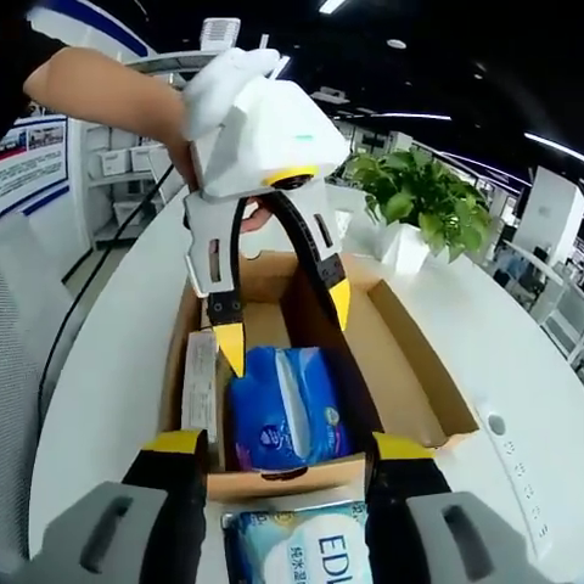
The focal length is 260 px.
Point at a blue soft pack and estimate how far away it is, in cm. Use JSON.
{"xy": [290, 426], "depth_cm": 18.4}
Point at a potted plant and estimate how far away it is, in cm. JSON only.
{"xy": [430, 209], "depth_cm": 45.6}
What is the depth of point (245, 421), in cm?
19.6
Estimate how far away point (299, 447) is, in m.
0.173
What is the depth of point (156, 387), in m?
0.254
